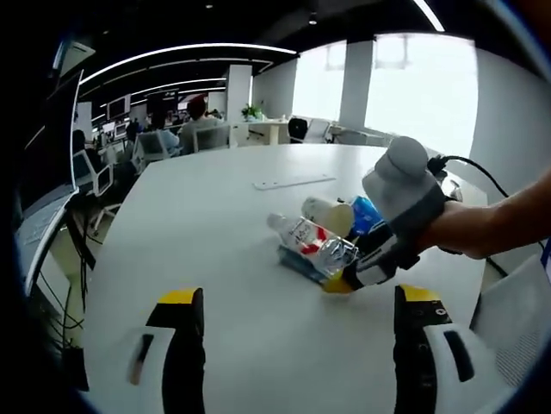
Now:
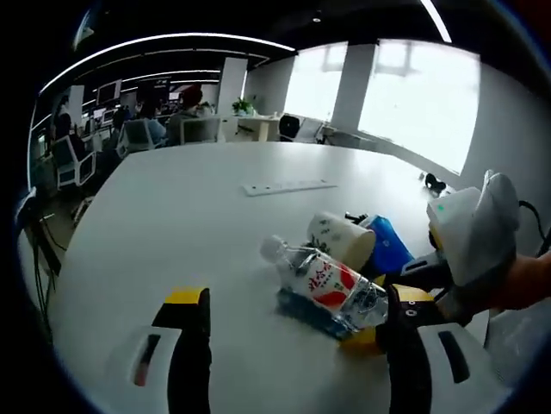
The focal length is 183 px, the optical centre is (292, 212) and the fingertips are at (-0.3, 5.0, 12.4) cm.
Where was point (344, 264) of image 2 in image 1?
[323, 227]
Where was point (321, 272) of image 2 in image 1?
[303, 231]
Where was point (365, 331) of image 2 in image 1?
[337, 273]
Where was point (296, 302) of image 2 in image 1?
[290, 255]
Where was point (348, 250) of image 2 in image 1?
[326, 217]
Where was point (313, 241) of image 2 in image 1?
[305, 216]
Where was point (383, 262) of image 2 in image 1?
[361, 230]
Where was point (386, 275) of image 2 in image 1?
[359, 236]
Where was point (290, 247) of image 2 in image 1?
[287, 219]
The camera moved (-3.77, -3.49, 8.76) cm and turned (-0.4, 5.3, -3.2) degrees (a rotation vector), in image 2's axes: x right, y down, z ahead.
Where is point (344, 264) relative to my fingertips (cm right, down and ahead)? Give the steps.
Same point in image 1: (323, 227)
Lens distortion: too large to triangulate
Estimated depth ≈ 20.3 cm
Right of the camera ≈ 6.1 cm
Down from the camera ≈ 6.0 cm
From the fingertips = (right, down, depth) - fingertips = (6.1, 6.0, 20.3) - (-0.3, 5.0, 12.4) = (6.4, 1.0, 7.9) cm
Is that point where the fingertips would close? no
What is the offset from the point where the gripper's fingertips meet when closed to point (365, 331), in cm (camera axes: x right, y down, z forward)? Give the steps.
Same point in image 1: (337, 273)
Lens distortion: too large to triangulate
Estimated depth ≈ 13.9 cm
Right of the camera ≈ 7.0 cm
Down from the camera ≈ 11.5 cm
From the fingertips = (right, down, depth) - fingertips = (7.0, 11.5, 13.9) - (-0.3, 5.0, 12.4) = (7.3, 6.5, 1.5) cm
Is that point where the fingertips would close? no
